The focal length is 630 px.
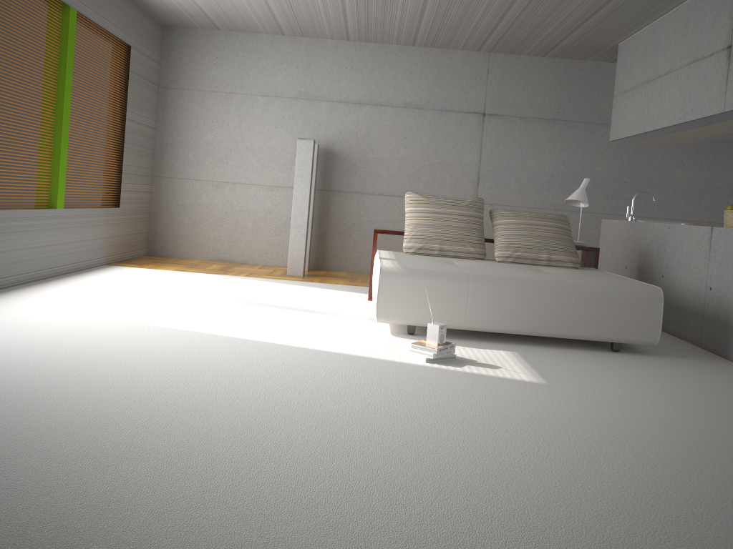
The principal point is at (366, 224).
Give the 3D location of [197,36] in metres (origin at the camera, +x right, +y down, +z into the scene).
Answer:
(-2.30, -2.56, 8.60)

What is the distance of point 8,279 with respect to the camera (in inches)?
210

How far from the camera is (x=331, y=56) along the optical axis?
8.61 meters

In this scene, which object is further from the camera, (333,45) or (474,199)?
(333,45)

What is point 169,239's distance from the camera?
870 centimetres

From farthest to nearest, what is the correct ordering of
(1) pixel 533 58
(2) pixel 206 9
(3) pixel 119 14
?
1. (1) pixel 533 58
2. (2) pixel 206 9
3. (3) pixel 119 14

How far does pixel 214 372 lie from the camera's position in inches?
133

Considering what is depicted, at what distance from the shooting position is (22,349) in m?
3.51

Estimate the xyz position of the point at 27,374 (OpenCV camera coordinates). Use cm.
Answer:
(-165, 73, 308)

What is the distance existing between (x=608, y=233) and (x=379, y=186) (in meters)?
3.00

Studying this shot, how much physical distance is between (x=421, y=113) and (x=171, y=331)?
5325 mm

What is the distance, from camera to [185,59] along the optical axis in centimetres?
861

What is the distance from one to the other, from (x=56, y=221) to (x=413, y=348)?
3946 mm

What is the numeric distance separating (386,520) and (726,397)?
2746mm

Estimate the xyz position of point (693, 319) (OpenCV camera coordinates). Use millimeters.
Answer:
(2808, 826, 5438)

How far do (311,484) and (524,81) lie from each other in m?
7.41

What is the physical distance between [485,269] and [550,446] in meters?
2.39

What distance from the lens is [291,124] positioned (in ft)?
28.3

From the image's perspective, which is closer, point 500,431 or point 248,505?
point 248,505

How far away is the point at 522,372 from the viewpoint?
12.9 ft

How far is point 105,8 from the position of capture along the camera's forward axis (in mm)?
6769

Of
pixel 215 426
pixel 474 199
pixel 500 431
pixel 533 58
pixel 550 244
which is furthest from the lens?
pixel 533 58

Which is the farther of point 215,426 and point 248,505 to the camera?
point 215,426
